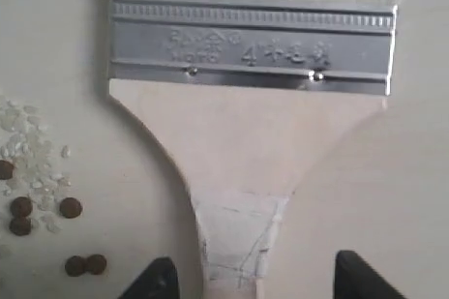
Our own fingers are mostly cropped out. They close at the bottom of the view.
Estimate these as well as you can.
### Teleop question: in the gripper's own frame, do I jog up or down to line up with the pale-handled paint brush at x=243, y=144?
up

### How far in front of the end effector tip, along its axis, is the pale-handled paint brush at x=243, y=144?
about 5.0 centimetres

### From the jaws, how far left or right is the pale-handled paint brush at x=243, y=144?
0.2 centimetres to the left

